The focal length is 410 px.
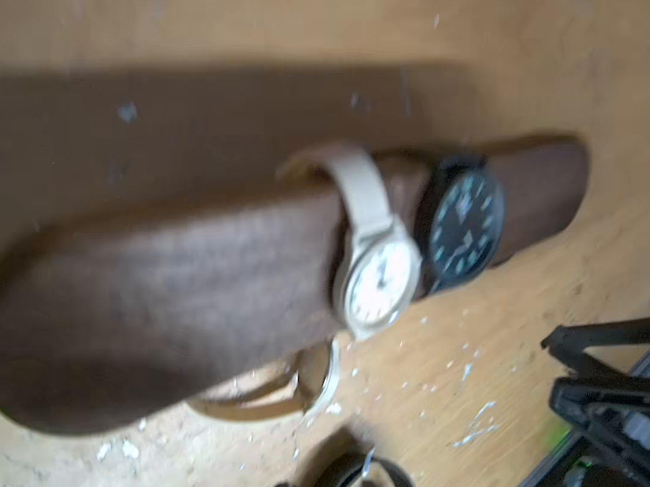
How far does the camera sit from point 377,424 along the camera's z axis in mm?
249

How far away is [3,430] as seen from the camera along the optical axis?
0.144 metres

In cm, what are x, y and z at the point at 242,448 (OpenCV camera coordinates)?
(-4.1, 9.7, 19.8)

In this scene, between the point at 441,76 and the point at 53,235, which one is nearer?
the point at 53,235

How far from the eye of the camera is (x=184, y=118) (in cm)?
18.0

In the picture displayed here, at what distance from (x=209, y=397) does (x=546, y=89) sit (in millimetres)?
336

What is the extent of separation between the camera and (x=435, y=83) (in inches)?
10.63

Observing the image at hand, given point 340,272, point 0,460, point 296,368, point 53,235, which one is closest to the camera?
point 53,235

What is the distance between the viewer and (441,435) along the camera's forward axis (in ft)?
0.928

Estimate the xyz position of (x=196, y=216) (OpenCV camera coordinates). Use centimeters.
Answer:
(-3.0, -0.6, 9.5)

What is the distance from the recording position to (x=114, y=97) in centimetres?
16.5

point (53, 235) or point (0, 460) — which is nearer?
point (53, 235)

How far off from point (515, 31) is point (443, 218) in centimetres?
25.0

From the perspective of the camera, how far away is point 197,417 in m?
0.184

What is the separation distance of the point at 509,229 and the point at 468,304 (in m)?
0.129

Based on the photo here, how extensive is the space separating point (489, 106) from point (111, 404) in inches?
11.77

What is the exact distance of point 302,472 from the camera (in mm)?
219

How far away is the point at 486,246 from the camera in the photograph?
15.3cm

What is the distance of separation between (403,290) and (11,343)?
0.339 ft

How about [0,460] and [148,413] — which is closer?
[148,413]

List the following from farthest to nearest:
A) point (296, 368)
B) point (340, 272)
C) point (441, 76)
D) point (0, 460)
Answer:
point (441, 76) > point (296, 368) > point (0, 460) > point (340, 272)

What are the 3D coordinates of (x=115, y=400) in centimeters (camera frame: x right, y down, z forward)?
(-4.7, 3.3, 8.8)

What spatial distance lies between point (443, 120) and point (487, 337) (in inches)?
6.05
